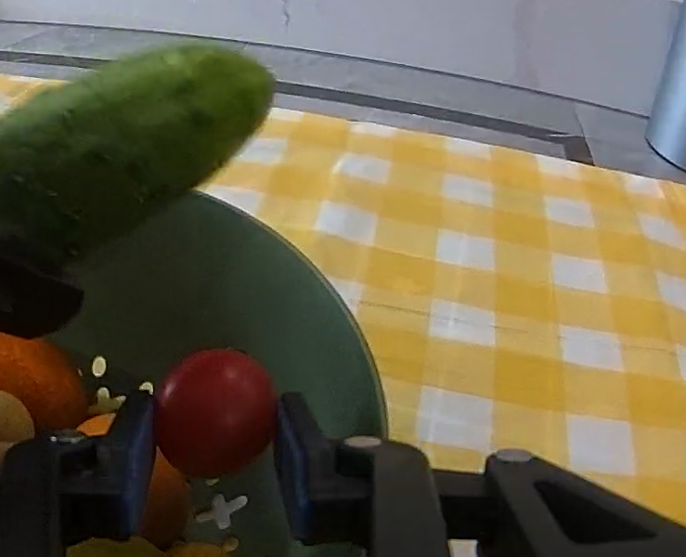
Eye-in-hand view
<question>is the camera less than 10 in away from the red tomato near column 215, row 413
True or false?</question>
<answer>true</answer>
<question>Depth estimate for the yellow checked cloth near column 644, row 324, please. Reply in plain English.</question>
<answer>Close to 12.7 in.</answer>
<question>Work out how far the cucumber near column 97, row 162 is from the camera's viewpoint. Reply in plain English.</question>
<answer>5.1 in from the camera.</answer>
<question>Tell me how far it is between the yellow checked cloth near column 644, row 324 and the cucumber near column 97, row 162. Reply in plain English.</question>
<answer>Best guess: 11.0 in.</answer>
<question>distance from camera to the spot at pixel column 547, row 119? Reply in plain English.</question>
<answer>That's 58.5 in.</answer>
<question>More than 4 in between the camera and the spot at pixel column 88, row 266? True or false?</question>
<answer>true</answer>
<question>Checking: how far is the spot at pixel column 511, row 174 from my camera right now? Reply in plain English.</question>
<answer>Approximately 16.5 in.</answer>
